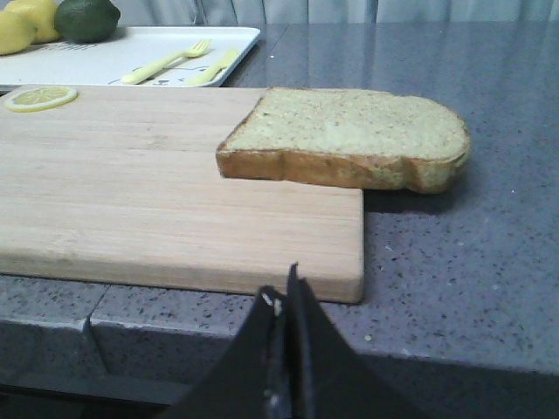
what is distance of the point at 33,26 to the camera
Reply in plain English.
The image puts the point at 33,26 at a depth of 23.8 in.
How far back from the lens is the point at 251,335? Reply in plain English.
Looking through the camera, the point at 251,335 is about 3.4 in away.
Quick one: depth of the point at 17,107? Reply in plain English.
The point at 17,107 appears at a camera distance of 14.2 in.
is the point at 205,23 more distant from the lens than the point at 410,231
Yes or no?
Yes
what is distance of the point at 223,328 to the camera
Reply in plain English.
From the lens, the point at 223,328 is about 7.1 in away.
Looking at this photo, what's the depth of the point at 160,324? Reply in plain English.
The camera depth at the point at 160,324 is 7.2 in.
